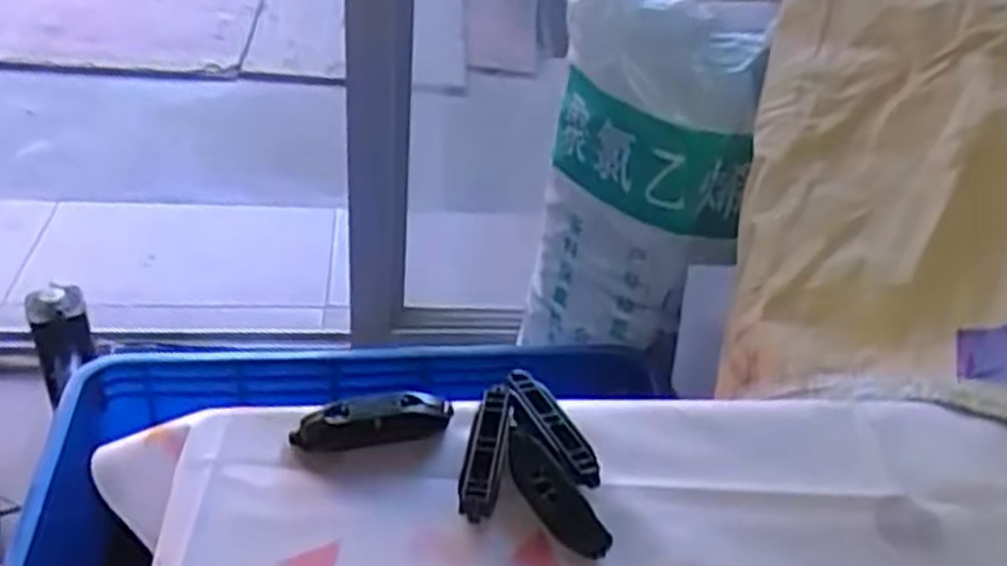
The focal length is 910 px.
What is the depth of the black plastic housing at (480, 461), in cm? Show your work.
Opposite edges: (503, 384), (471, 523)
Actual size ~ 7.2 cm
Size in the image = sqrt((503 - 471)**2 + (523 - 384)**2) = 143 px
Depth = focal length * actual size / size in the image = 910 * 7.2 / 143 = 45.8 cm
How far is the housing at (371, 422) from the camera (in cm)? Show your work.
Opposite edges: (289, 434), (453, 408)
Actual size ~ 8.6 cm
Size in the image = sqrt((453 - 289)**2 + (434 - 408)**2) = 166 px
Depth = focal length * actual size / size in the image = 910 * 8.6 / 166 = 47.1 cm
